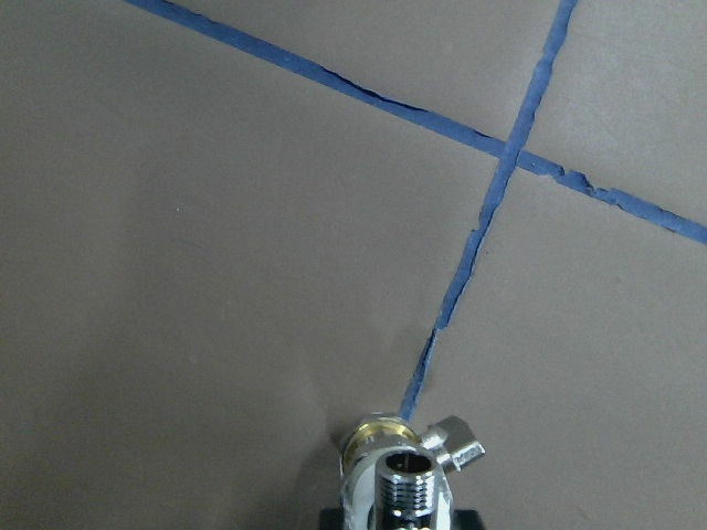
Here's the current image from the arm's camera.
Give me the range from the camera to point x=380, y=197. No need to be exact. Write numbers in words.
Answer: twenty-eight centimetres
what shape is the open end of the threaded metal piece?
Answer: round
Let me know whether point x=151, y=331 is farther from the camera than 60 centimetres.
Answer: no
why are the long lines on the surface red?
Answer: they're not red, they're blue
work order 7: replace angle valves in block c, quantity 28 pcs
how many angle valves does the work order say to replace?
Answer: 28 pcs
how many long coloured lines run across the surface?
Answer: two
